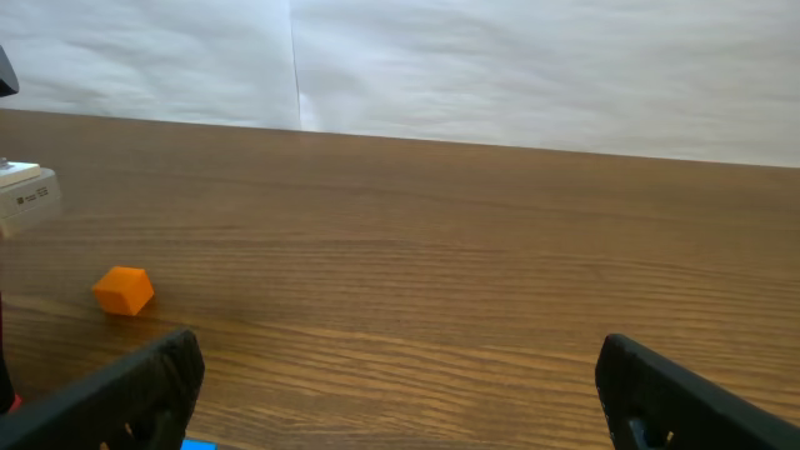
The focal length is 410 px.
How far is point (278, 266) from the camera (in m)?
0.375
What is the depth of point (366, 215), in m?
0.450
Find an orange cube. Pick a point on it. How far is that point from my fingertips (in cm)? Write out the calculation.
Where the fingertips would meet: pixel (399, 355), depth: about 9.9 cm
Orange cube: pixel (123, 289), depth: about 31.2 cm
Forward = object depth - fingertip depth = 31.2 - 9.9 = 21.3 cm
Right of the fingertips: about -21.1 cm
Down from the fingertips: about 1.6 cm
Straight-line distance = sqrt(forward^2 + right^2 + down^2) = sqrt(21.3^2 + (-21.1)^2 + 1.6^2) = 30.0 cm
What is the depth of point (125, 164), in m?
0.534
